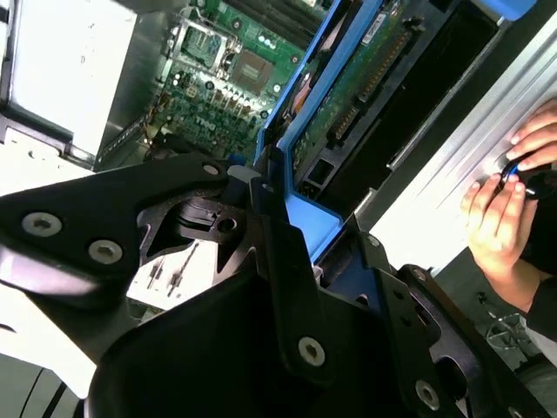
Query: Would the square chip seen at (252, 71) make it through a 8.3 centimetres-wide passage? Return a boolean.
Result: true
